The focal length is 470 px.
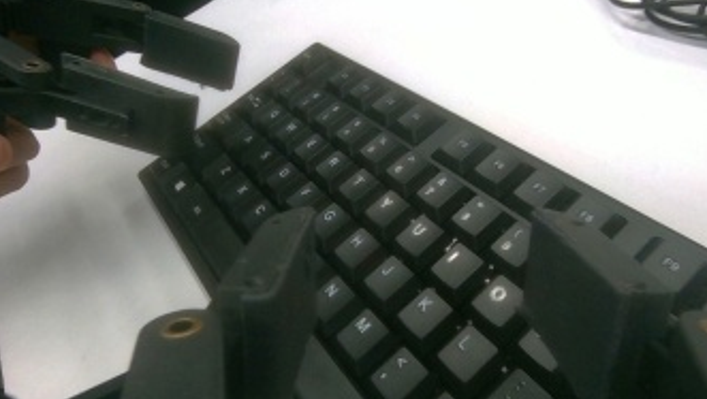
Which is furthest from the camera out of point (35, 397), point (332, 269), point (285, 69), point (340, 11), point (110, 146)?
point (340, 11)

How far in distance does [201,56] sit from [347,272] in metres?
0.124

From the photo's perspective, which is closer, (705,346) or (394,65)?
(705,346)

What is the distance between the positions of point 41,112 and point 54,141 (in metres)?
0.217

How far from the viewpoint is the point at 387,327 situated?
15.4 centimetres

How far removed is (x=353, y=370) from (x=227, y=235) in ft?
0.280

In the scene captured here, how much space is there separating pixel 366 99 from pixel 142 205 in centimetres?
13.8

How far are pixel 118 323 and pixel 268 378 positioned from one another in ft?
0.564

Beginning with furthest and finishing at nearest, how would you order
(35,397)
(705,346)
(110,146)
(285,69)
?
(110,146), (285,69), (35,397), (705,346)

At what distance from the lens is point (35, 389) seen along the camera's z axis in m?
0.204

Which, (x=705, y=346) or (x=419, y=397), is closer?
(x=705, y=346)

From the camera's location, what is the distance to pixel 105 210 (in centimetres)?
27.0

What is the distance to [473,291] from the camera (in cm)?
14.8

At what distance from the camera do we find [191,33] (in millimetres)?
211

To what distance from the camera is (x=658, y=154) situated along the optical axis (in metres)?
0.180

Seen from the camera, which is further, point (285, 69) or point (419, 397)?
point (285, 69)

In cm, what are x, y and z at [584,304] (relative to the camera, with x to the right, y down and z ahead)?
(4.0, 1.8, 7.7)

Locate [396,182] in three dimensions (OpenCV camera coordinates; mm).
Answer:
(17, -7, 186)

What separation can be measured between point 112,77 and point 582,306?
0.150 m

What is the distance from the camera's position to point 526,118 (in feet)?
0.709

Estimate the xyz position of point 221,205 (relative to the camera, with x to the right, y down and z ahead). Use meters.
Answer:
(-0.061, 0.003, 0.219)

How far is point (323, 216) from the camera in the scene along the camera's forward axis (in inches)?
7.33

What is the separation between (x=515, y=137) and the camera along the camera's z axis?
211mm
